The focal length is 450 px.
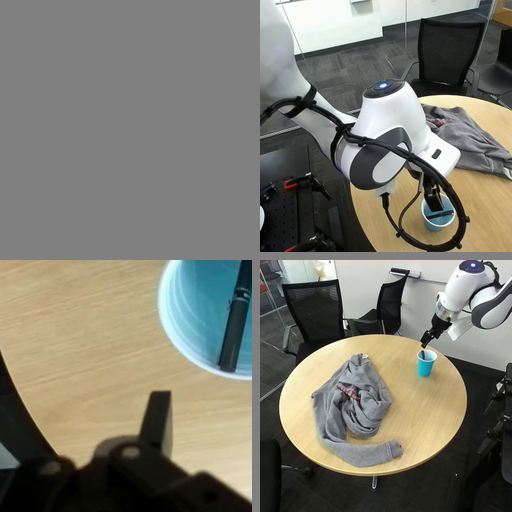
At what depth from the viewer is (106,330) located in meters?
0.404

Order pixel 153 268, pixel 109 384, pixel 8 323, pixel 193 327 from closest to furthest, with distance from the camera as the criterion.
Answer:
1. pixel 193 327
2. pixel 153 268
3. pixel 8 323
4. pixel 109 384

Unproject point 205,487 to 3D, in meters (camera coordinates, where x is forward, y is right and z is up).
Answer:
(0.094, 0.017, -0.021)

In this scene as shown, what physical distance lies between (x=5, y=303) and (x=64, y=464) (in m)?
0.317

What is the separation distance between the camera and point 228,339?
0.254 m

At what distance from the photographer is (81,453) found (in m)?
0.529

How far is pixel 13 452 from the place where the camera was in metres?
1.704

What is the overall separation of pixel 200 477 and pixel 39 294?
322mm

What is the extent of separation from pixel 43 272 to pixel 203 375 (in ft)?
0.541

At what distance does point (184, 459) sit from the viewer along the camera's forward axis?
50.9 centimetres

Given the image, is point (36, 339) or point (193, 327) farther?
point (36, 339)

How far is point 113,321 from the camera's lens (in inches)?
15.58

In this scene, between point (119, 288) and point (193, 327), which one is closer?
point (193, 327)

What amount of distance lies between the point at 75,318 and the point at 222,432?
0.626 feet

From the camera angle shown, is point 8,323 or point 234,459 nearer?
point 8,323

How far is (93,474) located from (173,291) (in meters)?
0.146

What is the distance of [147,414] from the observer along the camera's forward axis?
0.457ft

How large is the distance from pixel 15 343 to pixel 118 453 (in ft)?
1.108

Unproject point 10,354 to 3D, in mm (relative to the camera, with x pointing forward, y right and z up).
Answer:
(446, -105, 30)

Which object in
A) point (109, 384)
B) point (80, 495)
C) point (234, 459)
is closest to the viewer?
point (80, 495)

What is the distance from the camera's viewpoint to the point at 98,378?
0.446 metres

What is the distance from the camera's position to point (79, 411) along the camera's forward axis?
0.484m

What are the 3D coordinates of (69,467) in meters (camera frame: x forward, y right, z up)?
(0.114, -0.013, -0.019)
